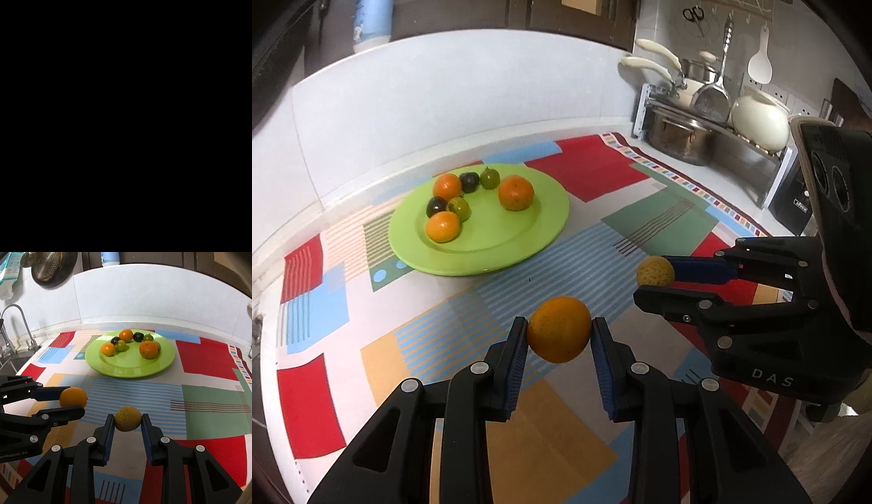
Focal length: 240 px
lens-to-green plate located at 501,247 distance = 22.4 cm.
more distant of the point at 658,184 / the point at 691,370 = The point at 658,184.
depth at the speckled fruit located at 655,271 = 14.2 cm.
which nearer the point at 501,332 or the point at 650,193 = The point at 501,332.
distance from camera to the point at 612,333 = 18.3 cm.
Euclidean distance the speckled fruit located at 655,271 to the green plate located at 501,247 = 14.4 cm.
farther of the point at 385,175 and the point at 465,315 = The point at 385,175.
